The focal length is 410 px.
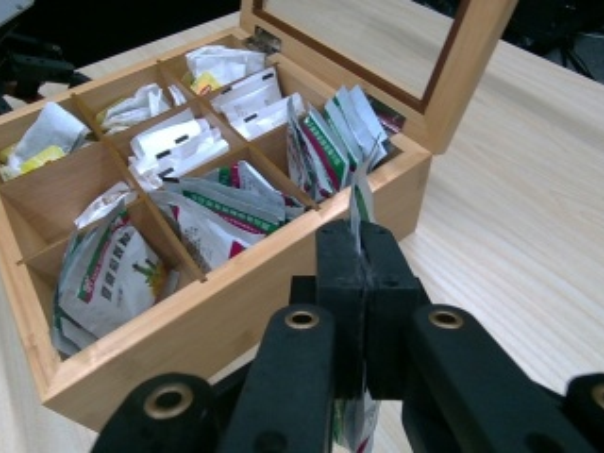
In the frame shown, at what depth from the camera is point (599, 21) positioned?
66.69 inches

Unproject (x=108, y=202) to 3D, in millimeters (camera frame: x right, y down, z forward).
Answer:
(-120, -15, 258)

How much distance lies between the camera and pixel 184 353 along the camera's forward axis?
20.9 cm

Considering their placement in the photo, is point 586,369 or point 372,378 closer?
point 372,378

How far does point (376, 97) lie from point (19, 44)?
0.319 metres

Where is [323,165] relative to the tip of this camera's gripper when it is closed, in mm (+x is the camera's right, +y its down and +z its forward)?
(1, -43, 130)

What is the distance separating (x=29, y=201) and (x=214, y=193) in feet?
0.439

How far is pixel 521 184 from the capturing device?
1.060 ft

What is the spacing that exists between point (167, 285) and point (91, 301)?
6.4 centimetres

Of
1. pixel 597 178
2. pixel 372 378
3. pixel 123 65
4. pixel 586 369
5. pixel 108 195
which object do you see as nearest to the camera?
pixel 372 378

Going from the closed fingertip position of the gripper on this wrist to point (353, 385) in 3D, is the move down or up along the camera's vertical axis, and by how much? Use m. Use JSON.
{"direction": "down", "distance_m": 0.027}

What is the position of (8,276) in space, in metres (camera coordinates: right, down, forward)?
(-0.146, 0.025, 0.208)

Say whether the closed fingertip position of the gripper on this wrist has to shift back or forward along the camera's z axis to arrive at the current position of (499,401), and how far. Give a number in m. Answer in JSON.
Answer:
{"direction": "back", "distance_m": 0.060}

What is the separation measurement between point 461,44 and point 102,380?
24.1 centimetres

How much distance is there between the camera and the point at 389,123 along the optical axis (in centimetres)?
26.5

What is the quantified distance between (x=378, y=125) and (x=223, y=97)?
12.7 cm

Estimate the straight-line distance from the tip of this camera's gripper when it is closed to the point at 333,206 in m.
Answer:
0.111

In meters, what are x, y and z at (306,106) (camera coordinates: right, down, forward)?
(0.004, -0.089, 0.306)

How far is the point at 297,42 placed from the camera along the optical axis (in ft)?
1.025

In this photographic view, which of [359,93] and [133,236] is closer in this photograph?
[133,236]

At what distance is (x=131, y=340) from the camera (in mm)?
181

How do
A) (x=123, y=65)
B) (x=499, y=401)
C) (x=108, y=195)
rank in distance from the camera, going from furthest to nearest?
(x=123, y=65) → (x=108, y=195) → (x=499, y=401)

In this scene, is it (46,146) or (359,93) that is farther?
(46,146)

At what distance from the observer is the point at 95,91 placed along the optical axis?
319 mm

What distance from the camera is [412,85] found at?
0.262 m

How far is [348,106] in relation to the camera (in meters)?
0.255

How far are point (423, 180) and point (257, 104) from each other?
14.1 centimetres
